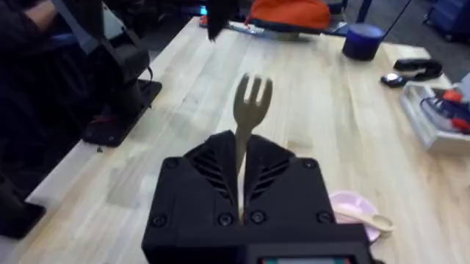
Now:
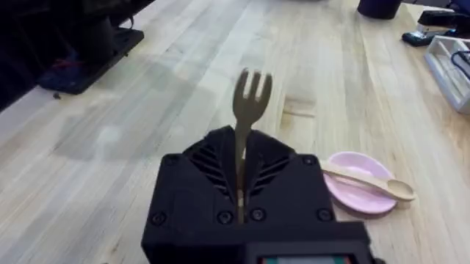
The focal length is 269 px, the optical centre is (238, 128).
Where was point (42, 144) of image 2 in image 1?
[96, 195]
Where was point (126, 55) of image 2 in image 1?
[150, 106]
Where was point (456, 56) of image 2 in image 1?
[424, 102]
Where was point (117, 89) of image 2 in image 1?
[148, 141]
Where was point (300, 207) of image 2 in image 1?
on the gripper
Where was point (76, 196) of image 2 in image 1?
[133, 239]
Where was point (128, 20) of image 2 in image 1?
[148, 72]
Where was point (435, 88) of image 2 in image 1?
[408, 128]
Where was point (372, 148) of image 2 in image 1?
[360, 186]
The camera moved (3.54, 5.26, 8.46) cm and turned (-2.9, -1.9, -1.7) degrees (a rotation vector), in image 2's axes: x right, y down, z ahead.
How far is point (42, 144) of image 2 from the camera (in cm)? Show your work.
Same point in image 1: (96, 195)
Lens distortion: small
Without the rotation = (96, 195) rotated by (2.9, 1.9, 1.7) degrees = (107, 176)
Disparity in x = 107 − 42 = 65 px
Pixels from centre = 107 − 238 = -131 px
Depth = (focal length × move right − pixels from centre × move ahead) / disparity = (269 × 3.54 − (-131) × 8.46) / 65 = (952.26 − (-1108.26)) / 65 = 2060.52 / 65 = 31.7 cm
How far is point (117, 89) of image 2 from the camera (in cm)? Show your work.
Same point in image 1: (148, 141)
Lens distortion: small
Without the rotation = (148, 141) rotated by (2.9, 1.9, 1.7) degrees = (158, 125)
Disparity in x = 158 − 117 = 41 px
Pixels from centre = 158 − 238 = -80 px
Depth = (focal length × move right − pixels from centre × move ahead) / disparity = (269 × 3.54 − (-80) × 8.46) / 41 = (952.26 − (-676.8)) / 41 = 1629.06 / 41 = 39.7 cm
